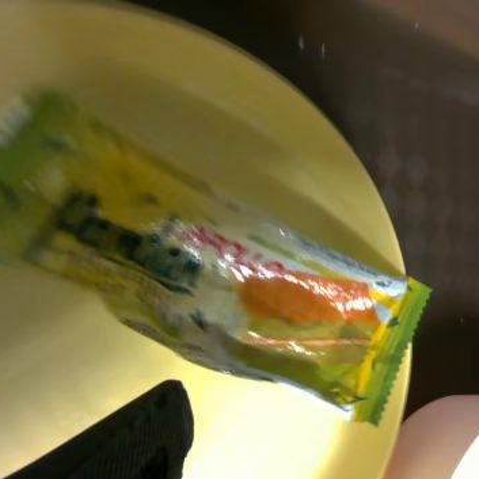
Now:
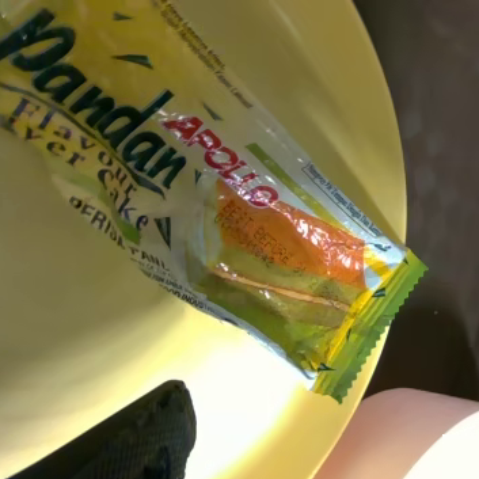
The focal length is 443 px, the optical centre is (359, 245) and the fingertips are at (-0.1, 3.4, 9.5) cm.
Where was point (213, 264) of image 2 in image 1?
[245, 335]
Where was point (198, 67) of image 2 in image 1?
[191, 192]
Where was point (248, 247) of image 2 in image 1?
[270, 314]
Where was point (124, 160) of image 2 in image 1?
[156, 276]
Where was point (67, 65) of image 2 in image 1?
[96, 219]
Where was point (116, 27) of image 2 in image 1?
[124, 183]
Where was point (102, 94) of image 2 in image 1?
[129, 232]
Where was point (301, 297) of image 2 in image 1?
[325, 343]
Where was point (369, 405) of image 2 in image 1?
[416, 418]
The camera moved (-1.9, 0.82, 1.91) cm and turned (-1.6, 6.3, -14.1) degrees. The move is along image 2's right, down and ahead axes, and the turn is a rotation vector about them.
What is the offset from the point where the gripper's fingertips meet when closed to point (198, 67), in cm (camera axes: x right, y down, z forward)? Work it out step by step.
In image 1: (191, 192)
Lens distortion: small
Corrected for the turn = (191, 192) rotated by (1.6, -6.3, 14.1) degrees = (153, 129)
Disparity in y = 129 - 67 = 62 px
Pixels from centre = 129 - 245 = -116 px
Depth = (focal length * move down - pixels from centre * move ahead) / disparity = (443 * 0.82 - (-116) * 1.91) / 62 = (363.26 - (-221.56)) / 62 = 584.82 / 62 = 9.4 cm
Right of the camera = (x - centre x) * depth / focal length = (198 - 359) * 9.4 / 443 = -3.4 cm
Down from the camera = (y - centre y) * depth / focal length = (67 - 245) * 9.4 / 443 = -3.8 cm
Offset = (right, down, depth) - fingertips = (-3.4, -3.8, 9.4) - (-0.1, 3.4, 9.5) = (-3.3, -7.2, -0.1) cm
Would closing now pinch that exact spot? no
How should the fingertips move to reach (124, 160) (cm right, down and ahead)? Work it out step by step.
In image 1: (156, 276)
Lens distortion: small
Corrected for the turn = (156, 276) rotated by (1.6, -6.3, 14.1) degrees = (94, 206)
Disparity in y = 206 - 160 = 46 px
Pixels from centre = 206 - 245 = -39 px
Depth = (focal length * move down - pixels from centre * move ahead) / disparity = (443 * 0.82 - (-39) * 1.91) / 46 = (363.26 - (-74.49)) / 46 = 437.75 / 46 = 9.5 cm
Right of the camera = (x - centre x) * depth / focal length = (124 - 359) * 9.5 / 443 = -5.0 cm
Down from the camera = (y - centre y) * depth / focal length = (160 - 245) * 9.5 / 443 = -1.8 cm
Offset = (right, down, depth) - fingertips = (-5.0, -1.8, 9.5) - (-0.1, 3.4, 9.5) = (-4.9, -5.2, 0.0) cm
Would closing now pinch that exact spot? no
